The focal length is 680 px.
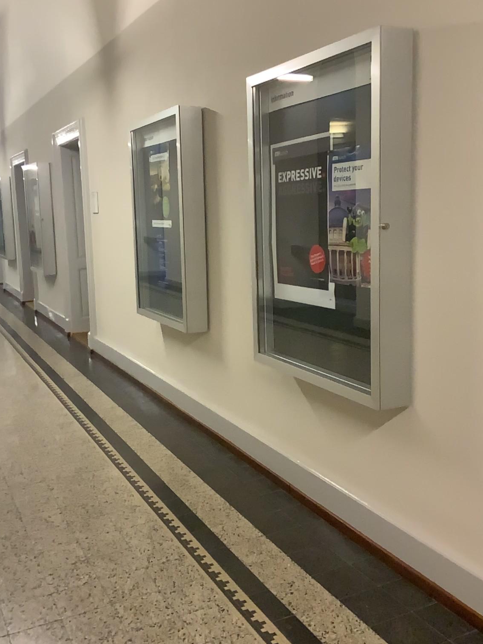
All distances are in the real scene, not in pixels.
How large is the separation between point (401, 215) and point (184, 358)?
2.63 m

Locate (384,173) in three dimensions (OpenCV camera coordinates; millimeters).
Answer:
(555, -573, 2614)

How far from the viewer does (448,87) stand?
241 centimetres

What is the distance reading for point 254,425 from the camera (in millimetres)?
4060

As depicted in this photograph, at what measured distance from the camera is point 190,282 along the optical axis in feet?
15.4

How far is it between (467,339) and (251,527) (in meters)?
1.48

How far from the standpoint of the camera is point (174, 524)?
3406 mm

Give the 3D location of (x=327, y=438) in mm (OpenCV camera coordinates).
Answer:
(426, 576, 3391)

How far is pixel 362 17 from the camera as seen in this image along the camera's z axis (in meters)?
2.80

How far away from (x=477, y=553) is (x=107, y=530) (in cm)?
172

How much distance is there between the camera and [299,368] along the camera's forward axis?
3.46 meters

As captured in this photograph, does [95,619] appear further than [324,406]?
No

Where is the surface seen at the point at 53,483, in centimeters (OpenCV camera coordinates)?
(-108, 92, 391)

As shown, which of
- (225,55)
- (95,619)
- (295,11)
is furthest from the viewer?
(225,55)

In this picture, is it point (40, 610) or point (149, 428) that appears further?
point (149, 428)

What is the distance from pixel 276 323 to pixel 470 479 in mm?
1396

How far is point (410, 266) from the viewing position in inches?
106

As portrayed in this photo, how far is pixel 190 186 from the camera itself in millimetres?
4506

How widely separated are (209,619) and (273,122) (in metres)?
2.29

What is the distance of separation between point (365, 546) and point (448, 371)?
39.5 inches

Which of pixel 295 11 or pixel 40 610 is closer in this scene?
pixel 40 610

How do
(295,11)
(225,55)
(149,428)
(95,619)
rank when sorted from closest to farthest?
(95,619), (295,11), (225,55), (149,428)

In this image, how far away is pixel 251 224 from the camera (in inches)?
144
